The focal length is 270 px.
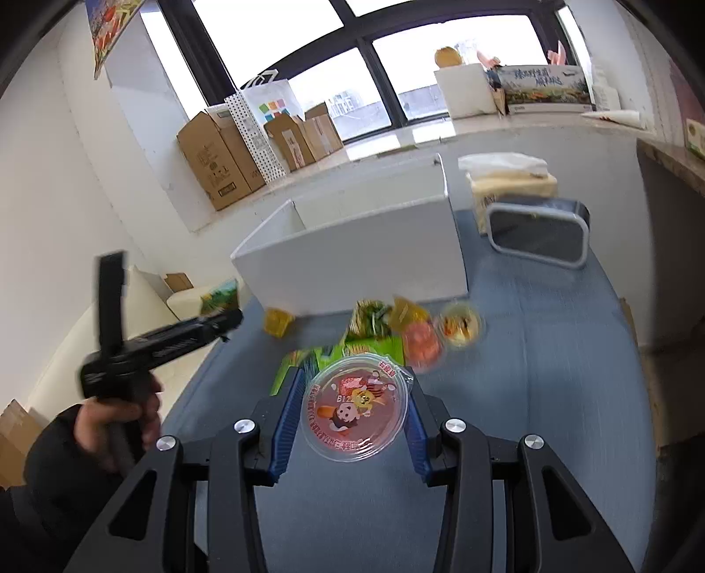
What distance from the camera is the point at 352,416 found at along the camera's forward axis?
9.6 centimetres

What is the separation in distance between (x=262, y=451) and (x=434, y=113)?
114.1 centimetres

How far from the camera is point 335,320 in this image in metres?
0.344

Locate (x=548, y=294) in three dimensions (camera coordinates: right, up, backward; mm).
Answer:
(214, 11, -230)

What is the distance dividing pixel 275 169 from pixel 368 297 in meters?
0.796

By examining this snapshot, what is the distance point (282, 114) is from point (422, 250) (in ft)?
2.575

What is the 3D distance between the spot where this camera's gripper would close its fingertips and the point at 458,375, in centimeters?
13.1

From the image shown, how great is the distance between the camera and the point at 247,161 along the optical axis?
2.758 ft

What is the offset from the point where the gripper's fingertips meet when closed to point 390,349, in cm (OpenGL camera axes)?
(4.1, -0.6, -12.8)

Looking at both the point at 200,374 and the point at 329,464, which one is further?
the point at 200,374

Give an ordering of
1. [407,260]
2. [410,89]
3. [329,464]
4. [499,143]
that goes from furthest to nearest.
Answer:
[410,89], [499,143], [407,260], [329,464]

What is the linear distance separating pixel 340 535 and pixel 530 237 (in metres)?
0.355

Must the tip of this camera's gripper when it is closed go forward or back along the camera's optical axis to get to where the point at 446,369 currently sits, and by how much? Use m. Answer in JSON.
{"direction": "forward", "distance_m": 0.097}

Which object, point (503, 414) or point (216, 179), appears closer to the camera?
point (503, 414)

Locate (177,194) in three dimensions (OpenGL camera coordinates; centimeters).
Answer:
(-64.5, 41.9, -82.4)

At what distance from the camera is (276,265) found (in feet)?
1.059

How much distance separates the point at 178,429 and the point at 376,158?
23.72 inches

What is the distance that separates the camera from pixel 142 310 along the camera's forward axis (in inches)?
40.61

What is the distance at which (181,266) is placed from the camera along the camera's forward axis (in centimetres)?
106.8

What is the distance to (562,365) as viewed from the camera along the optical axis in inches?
6.72

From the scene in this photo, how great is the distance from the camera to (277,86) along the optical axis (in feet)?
2.627

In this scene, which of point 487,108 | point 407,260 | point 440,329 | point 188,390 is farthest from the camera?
point 487,108

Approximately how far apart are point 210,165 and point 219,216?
234 mm

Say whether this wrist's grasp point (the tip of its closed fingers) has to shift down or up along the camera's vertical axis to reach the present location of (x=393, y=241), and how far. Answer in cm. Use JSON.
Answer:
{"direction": "up", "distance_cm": 9.9}

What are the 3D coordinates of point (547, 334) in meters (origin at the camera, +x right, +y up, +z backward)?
(0.185, -0.028, -0.199)

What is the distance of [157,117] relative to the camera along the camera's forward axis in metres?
0.675

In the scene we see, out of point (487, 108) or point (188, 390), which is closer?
point (188, 390)
